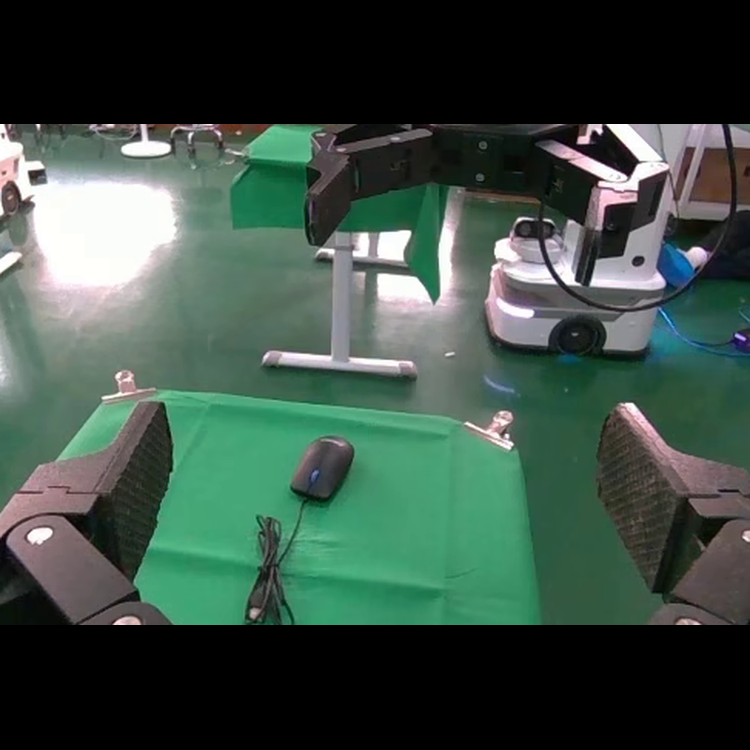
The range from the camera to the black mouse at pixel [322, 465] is 0.805 m.
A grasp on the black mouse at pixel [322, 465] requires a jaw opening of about 0.060 m.
